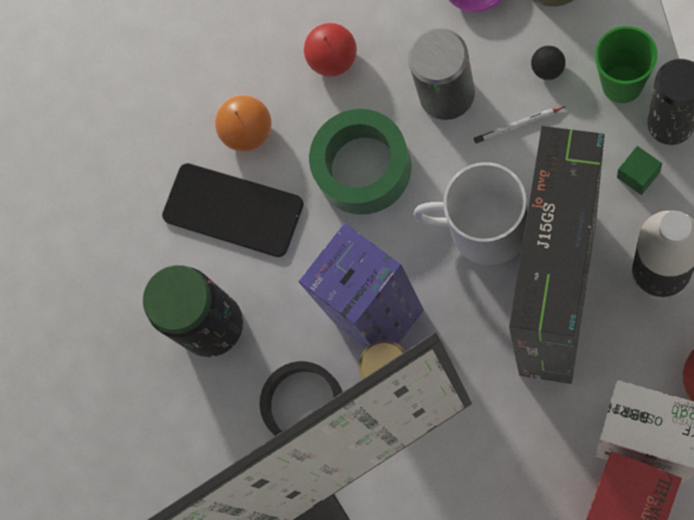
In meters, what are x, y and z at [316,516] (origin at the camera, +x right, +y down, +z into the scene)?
(-0.034, 0.283, 1.445)

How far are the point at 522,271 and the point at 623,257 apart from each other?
31.8 cm

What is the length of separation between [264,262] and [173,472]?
0.26m

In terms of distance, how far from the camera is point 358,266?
4.219ft

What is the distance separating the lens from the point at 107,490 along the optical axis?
4.920ft

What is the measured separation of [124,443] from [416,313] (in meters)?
0.37

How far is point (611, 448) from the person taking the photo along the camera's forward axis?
1299 millimetres

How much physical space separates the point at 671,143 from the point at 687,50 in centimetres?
102.2

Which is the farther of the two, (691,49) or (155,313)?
(691,49)

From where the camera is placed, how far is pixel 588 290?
4.815 ft

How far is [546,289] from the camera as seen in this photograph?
1183mm

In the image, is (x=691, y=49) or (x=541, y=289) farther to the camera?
(x=691, y=49)

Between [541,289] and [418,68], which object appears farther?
[418,68]

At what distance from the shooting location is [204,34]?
1.62 metres

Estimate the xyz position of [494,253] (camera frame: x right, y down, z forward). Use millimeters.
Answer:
(161, -7, 1441)

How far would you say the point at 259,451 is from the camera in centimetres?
98.3

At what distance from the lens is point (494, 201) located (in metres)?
1.50
